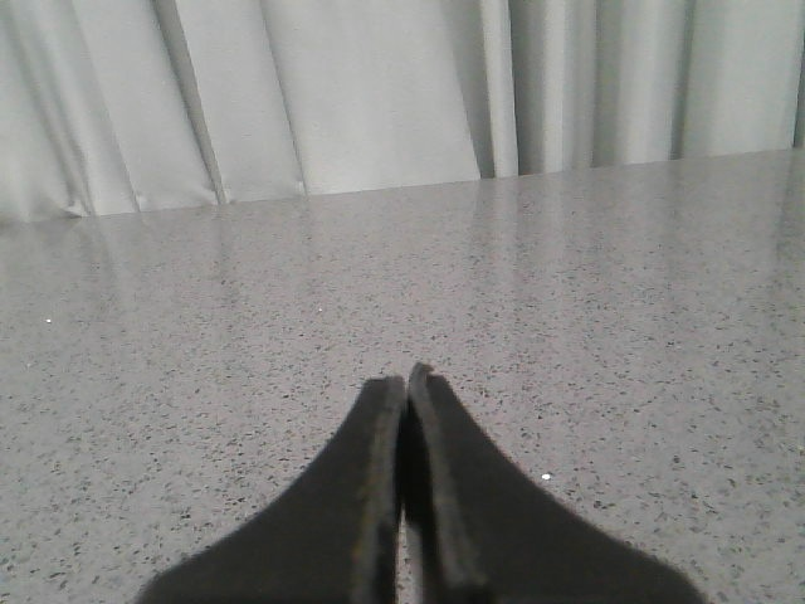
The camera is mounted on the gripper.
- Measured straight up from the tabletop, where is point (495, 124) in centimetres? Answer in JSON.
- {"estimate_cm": 5.9}
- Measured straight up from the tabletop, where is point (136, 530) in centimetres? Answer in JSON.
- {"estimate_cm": 0.0}
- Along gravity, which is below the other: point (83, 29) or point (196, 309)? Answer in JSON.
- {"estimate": "point (196, 309)"}
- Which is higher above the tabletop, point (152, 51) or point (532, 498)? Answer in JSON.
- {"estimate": "point (152, 51)"}
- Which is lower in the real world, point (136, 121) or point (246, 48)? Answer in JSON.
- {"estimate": "point (136, 121)"}
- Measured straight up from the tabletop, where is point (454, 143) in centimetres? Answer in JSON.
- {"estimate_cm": 4.6}
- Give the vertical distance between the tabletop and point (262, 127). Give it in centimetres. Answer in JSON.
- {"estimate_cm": 8.2}
